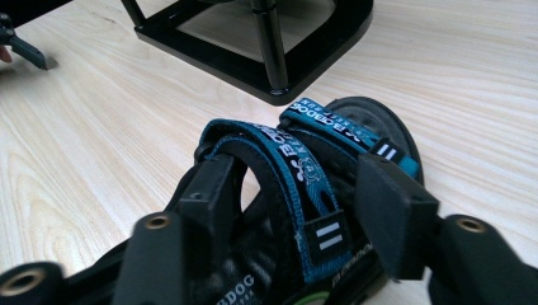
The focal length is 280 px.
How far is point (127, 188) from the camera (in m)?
0.21
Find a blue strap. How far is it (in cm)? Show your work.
Location: (350, 137)
Edge pixels: (286, 109), (417, 174)
Size in the image = √((417 - 286)² + (174 - 109)²) = 146 px
Physical size ≈ 6.3 cm
Depth = focal length · physical size / size in the image = 280 · 6.3 / 146 = 12.1 cm
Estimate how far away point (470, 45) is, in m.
0.23
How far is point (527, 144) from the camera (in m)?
0.17
